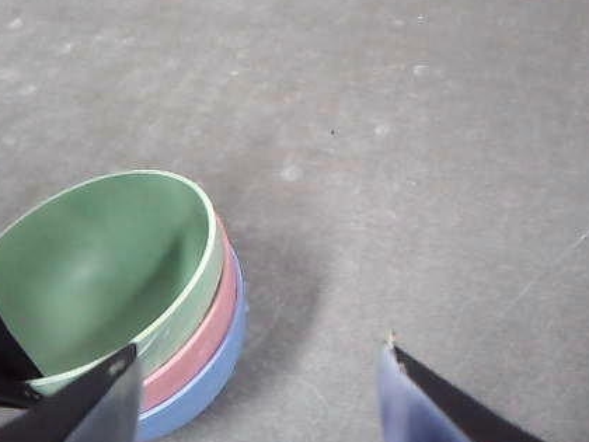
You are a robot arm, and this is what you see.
A hand reaching in from which edge of the photo is less likely to knock the blue bowl at [170, 414], right or left? Answer in JSON. -> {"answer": "right"}
Would turning the camera left reduce the error in centring the green bowl at [111, 265]? Answer in JSON. -> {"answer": "yes"}
